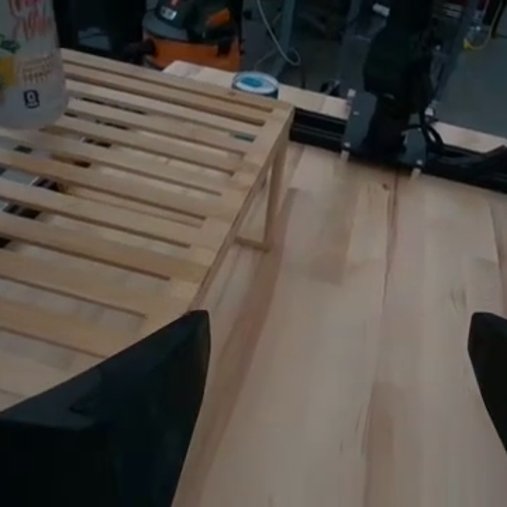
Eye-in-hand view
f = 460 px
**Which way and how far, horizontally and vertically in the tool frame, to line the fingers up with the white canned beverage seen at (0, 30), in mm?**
Left 174 mm and up 88 mm.

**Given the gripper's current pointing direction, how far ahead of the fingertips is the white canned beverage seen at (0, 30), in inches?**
7 in.

